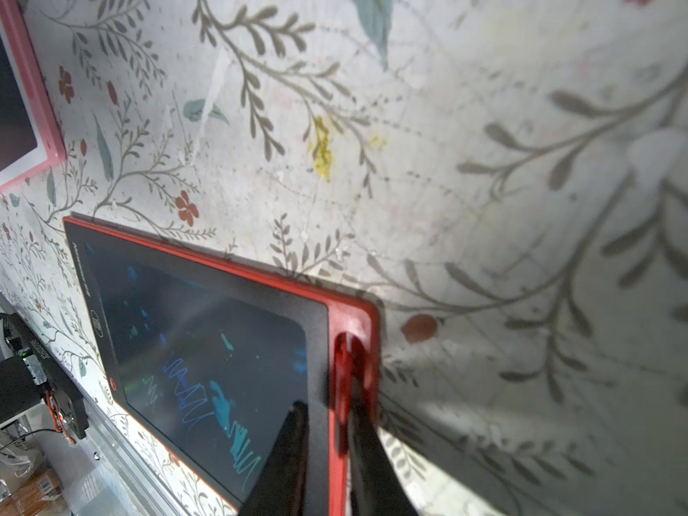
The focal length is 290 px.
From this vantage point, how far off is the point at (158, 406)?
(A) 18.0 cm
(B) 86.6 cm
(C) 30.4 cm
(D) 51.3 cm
A
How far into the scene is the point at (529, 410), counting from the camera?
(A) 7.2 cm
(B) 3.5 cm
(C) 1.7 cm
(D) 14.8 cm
A
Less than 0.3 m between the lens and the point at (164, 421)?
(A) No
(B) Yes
B
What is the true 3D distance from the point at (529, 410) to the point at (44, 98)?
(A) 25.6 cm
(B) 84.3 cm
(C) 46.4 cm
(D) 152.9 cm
A
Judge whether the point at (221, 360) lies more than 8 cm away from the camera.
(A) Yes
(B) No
A
